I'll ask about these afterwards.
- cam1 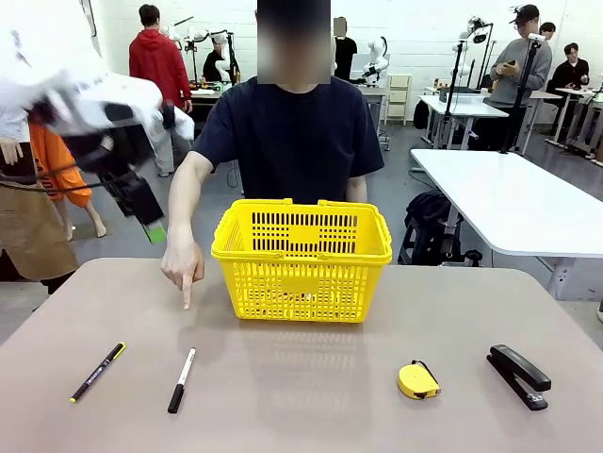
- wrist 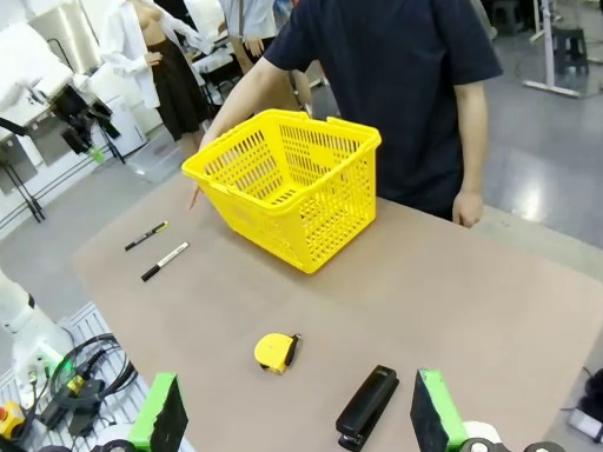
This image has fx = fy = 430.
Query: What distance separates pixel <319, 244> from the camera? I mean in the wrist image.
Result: approximately 29 in
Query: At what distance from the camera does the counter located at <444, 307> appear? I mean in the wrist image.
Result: approximately 25 in
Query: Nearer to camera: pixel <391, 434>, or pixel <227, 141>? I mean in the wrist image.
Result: pixel <391, 434>
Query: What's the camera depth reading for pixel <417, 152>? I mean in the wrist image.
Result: approximately 37 in
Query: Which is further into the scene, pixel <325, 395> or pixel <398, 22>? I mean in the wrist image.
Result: pixel <398, 22>
